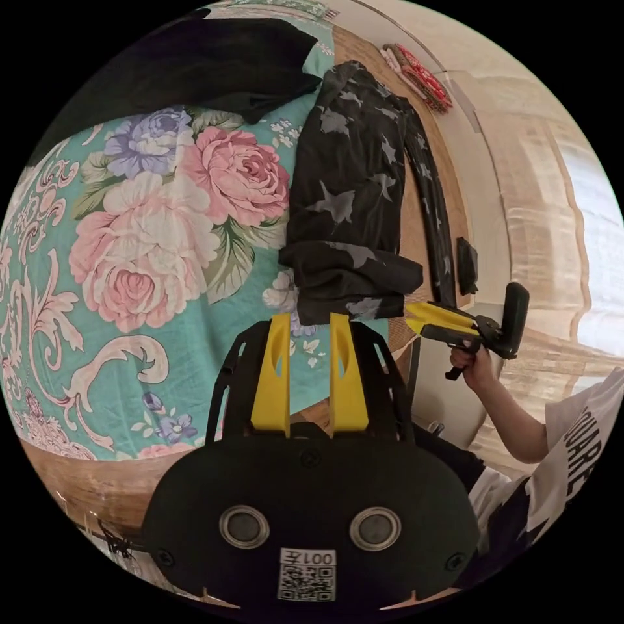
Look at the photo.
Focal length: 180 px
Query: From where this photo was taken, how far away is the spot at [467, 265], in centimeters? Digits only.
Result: 68
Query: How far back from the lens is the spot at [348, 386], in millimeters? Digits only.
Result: 76
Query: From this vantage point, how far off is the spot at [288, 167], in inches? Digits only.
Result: 8
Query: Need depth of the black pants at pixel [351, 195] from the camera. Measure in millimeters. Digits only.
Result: 271
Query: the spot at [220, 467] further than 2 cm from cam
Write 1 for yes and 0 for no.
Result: 1
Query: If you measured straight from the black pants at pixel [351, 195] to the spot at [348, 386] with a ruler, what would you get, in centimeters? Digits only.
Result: 31
